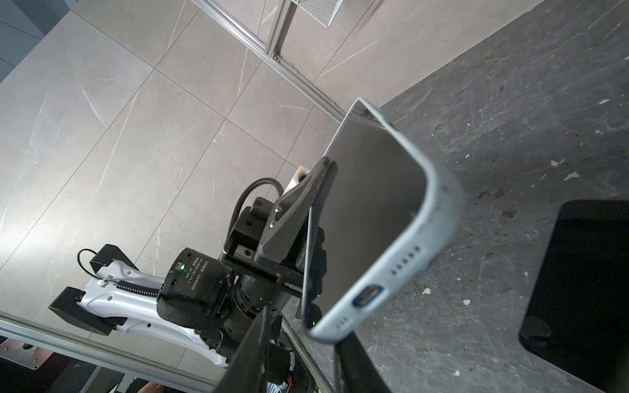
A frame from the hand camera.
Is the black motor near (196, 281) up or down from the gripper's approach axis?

To aim directly at the black motor near (196, 281), the end effector must shift, in its own frame, down.

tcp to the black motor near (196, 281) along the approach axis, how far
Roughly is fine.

The black motor near (196, 281): 10 cm.

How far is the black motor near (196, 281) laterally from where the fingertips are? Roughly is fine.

10 cm to the left to line up with the black motor near (196, 281).

